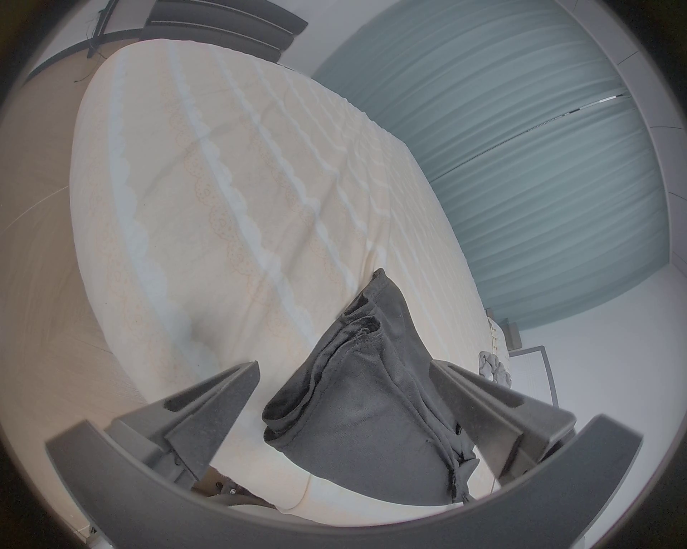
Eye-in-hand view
How much farther the surface at <327, 255> is than the surface at <183, 311> from the camera: 106 mm.
Between the surface at <510, 329> and the surface at <235, 274>, the more distant from the lens is the surface at <510, 329>.
The real-world distance between the surface at <183, 311> and the surface at <263, 180> is approximately 132 mm.
